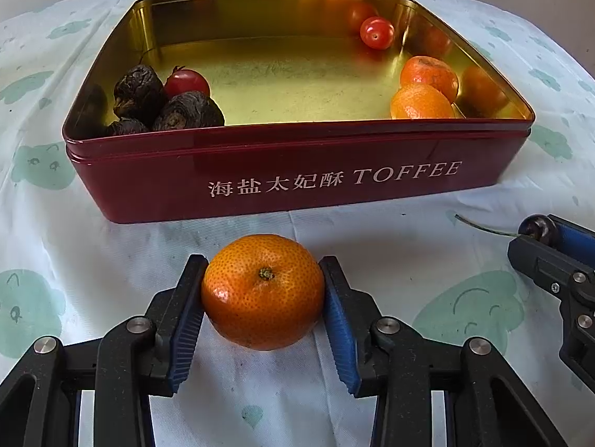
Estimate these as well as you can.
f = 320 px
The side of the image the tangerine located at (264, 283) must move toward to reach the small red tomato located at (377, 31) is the right.
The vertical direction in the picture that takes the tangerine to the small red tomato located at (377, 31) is up.
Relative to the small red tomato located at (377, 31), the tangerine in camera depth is closer.
